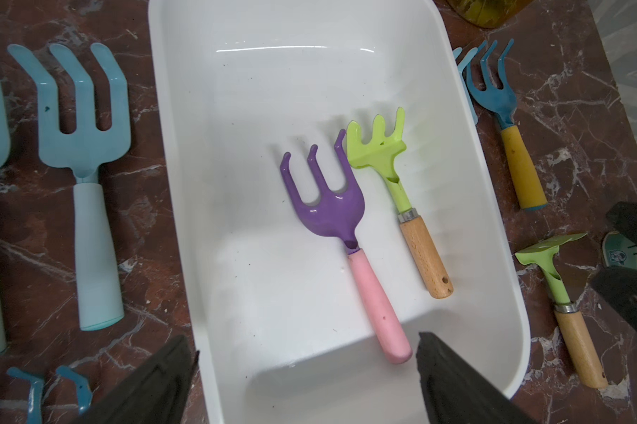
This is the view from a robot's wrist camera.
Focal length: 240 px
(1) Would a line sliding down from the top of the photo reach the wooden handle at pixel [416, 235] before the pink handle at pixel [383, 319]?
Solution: yes
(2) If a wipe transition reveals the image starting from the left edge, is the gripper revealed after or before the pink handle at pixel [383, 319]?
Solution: before
